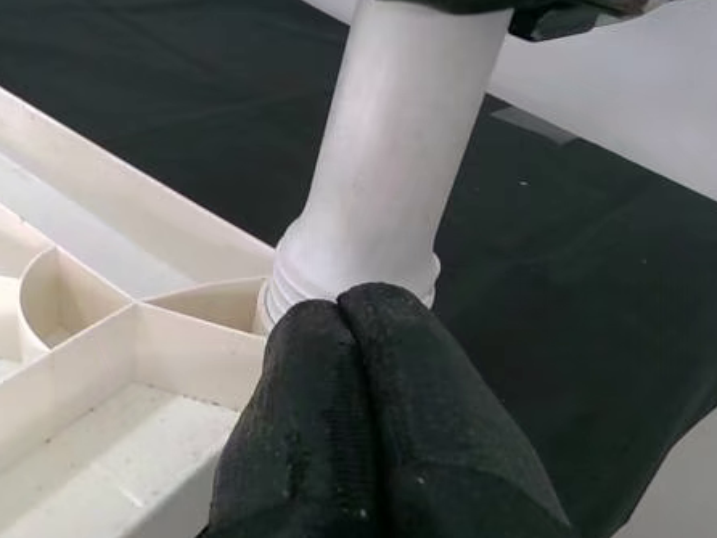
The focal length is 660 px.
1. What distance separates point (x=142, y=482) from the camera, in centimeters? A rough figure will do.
17
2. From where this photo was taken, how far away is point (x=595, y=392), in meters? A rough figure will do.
0.29
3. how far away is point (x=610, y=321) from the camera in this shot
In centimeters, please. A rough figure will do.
34
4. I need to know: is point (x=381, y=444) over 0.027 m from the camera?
Yes
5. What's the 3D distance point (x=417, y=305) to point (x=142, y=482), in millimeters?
121
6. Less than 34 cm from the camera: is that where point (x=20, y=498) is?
Yes
